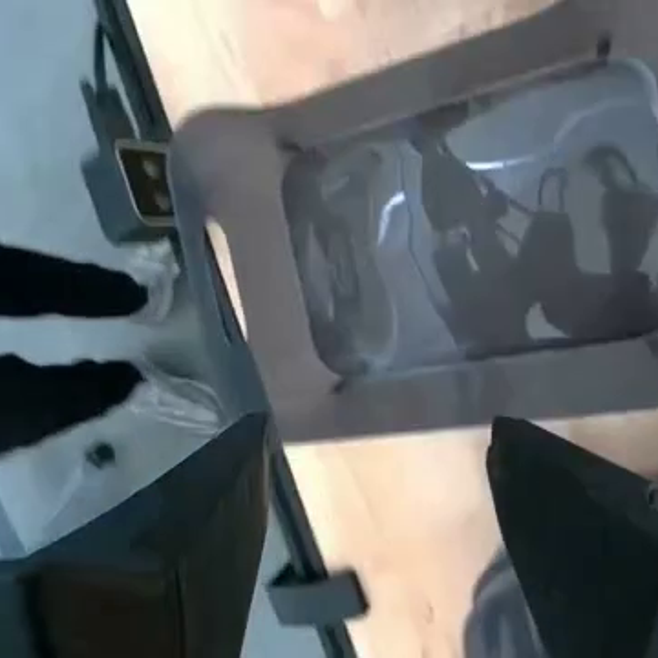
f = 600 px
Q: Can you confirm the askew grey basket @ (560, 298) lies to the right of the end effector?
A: yes
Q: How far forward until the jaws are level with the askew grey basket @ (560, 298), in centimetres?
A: 16.6cm along the approach axis.
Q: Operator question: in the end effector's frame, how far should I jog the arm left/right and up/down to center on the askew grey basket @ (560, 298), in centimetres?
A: The gripper should go 9.5cm right and 2.6cm down.
